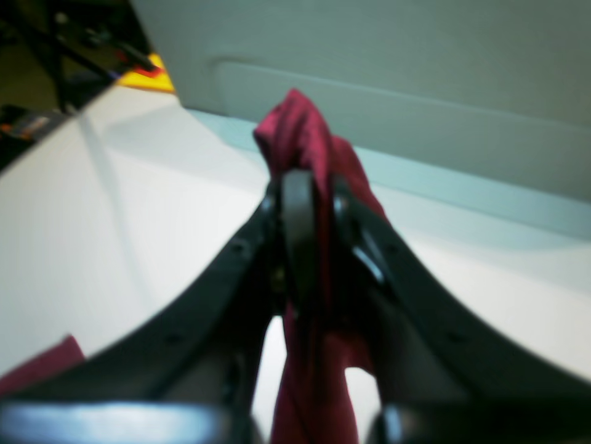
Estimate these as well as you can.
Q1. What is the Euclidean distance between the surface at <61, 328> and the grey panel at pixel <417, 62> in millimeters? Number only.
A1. 477

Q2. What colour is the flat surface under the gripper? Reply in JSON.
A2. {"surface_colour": "white"}

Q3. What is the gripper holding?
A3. A dark red cloth

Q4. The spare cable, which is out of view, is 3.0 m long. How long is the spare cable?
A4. 3.0 m

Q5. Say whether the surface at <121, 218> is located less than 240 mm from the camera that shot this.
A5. Nope.

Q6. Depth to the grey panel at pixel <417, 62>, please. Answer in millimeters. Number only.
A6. 360

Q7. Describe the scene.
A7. A dark gripper, blurred in the foreground, holds a piece of dark red cloth over a white surface. A pale grey-green wall or panel runs along the back, and more red fabric shows at the lower left. A dark area with a bit of yellow and red is visible at the upper left.

